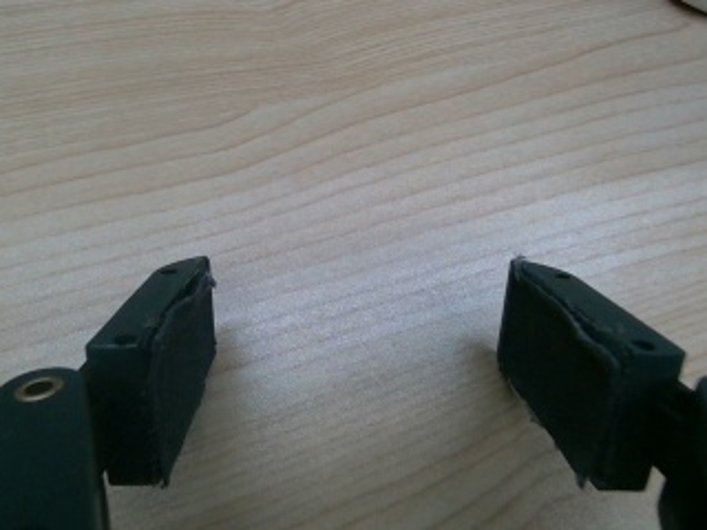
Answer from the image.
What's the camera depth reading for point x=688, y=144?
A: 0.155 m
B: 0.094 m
A
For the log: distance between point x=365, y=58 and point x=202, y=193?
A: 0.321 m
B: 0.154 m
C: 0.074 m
C
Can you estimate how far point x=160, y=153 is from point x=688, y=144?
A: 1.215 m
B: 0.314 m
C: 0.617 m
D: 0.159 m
D
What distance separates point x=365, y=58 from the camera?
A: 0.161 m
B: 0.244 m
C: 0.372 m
A
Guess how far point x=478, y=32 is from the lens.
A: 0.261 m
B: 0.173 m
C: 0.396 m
B
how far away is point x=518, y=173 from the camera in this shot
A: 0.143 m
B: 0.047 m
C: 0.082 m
A
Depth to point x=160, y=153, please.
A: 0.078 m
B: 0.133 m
B
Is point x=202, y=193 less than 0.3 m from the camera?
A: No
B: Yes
B
